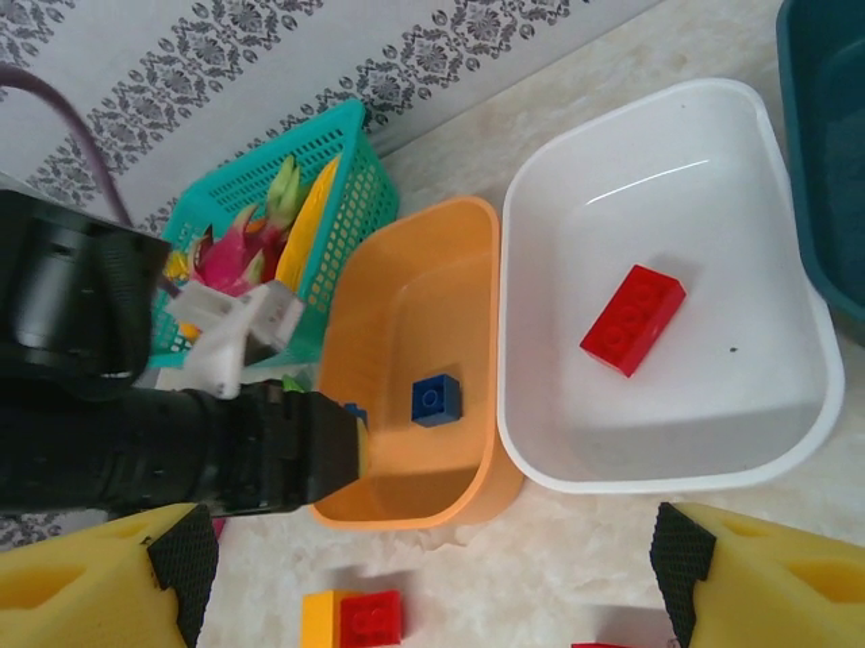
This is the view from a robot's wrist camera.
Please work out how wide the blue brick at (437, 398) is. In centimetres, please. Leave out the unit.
3.7
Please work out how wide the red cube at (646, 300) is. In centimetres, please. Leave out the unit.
3.5
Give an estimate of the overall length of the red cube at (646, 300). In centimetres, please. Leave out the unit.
6.4
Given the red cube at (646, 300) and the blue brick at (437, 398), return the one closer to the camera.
red cube
